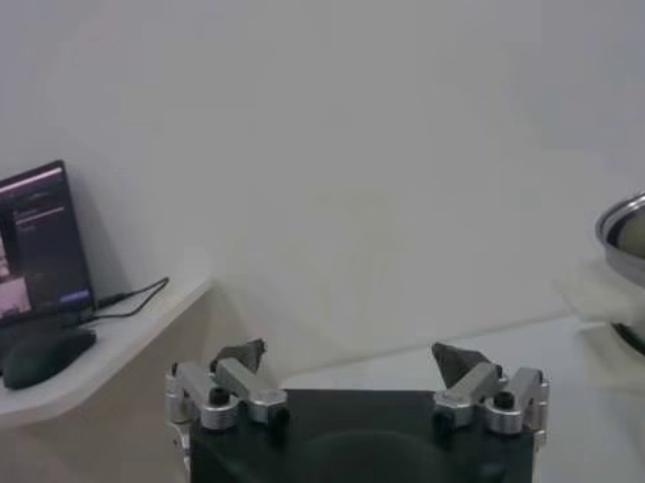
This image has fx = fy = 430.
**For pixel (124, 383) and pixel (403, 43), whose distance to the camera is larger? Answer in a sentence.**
Pixel (124, 383) is the farther one.

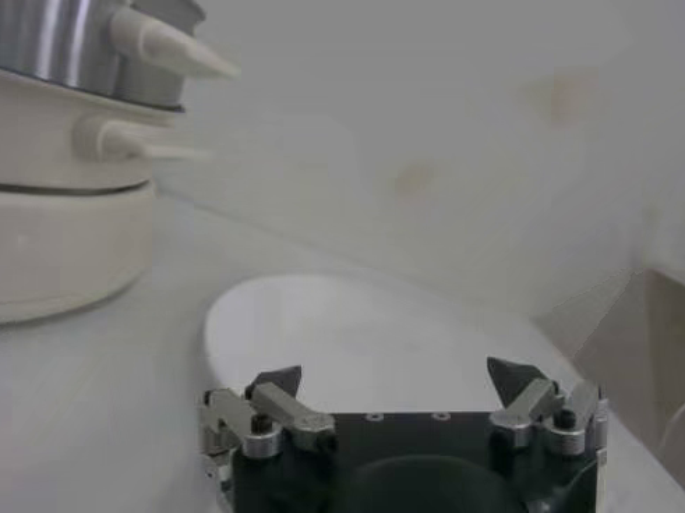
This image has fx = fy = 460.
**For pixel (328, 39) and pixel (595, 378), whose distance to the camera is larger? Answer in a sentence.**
Pixel (595, 378) is the farther one.

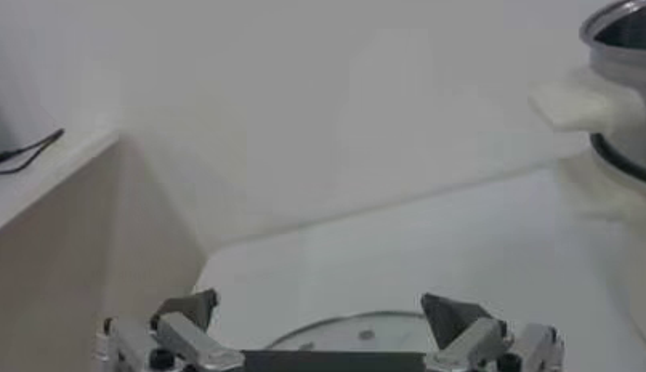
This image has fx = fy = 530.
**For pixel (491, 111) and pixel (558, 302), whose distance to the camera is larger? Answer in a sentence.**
Pixel (491, 111) is the farther one.

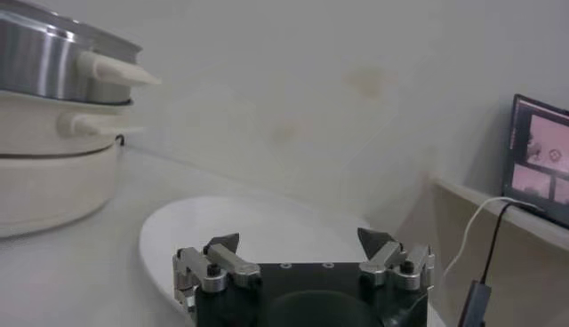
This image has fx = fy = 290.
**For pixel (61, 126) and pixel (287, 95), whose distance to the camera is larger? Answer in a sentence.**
Pixel (287, 95) is the farther one.

